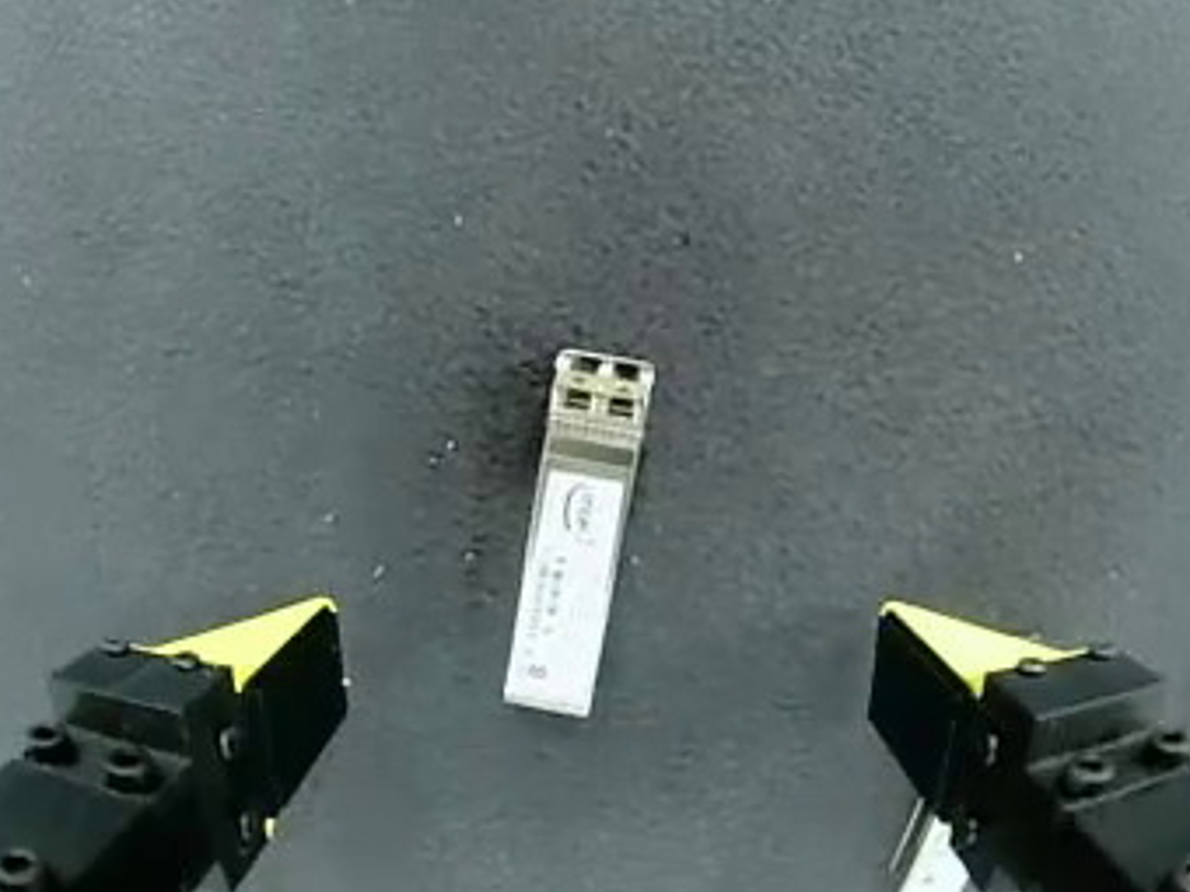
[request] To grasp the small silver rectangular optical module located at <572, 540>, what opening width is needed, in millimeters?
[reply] about 14 mm
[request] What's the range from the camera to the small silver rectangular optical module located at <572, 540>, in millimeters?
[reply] about 107 mm
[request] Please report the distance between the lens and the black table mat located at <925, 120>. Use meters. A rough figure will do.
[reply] about 0.11 m
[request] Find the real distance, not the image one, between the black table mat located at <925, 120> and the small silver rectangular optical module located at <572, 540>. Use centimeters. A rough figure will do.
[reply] about 9 cm
